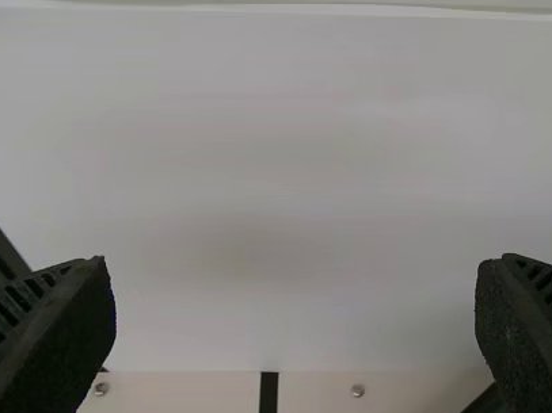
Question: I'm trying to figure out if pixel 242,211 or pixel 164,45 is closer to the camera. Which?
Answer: Pixel 164,45

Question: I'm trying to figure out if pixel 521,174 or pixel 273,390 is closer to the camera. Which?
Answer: Pixel 521,174

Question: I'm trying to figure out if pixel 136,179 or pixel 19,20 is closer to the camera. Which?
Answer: Pixel 19,20

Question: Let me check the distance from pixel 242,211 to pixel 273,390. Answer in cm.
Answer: 26.0 cm

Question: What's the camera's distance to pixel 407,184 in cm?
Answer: 31.8 cm

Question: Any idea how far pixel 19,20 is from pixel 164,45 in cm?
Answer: 6.2 cm

